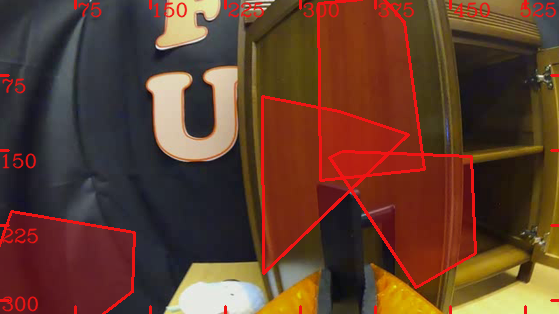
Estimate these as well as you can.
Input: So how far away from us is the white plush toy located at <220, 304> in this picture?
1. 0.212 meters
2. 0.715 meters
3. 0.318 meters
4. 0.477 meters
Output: 4. 0.477 meters
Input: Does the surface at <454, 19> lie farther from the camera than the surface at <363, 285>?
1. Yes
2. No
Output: 1. Yes
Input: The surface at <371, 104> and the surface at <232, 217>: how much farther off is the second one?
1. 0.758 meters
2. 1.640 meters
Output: 1. 0.758 meters
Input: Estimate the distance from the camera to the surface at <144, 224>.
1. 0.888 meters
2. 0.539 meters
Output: 1. 0.888 meters
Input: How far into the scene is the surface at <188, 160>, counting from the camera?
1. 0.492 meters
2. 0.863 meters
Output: 2. 0.863 meters
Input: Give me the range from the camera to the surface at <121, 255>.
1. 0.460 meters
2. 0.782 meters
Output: 2. 0.782 meters
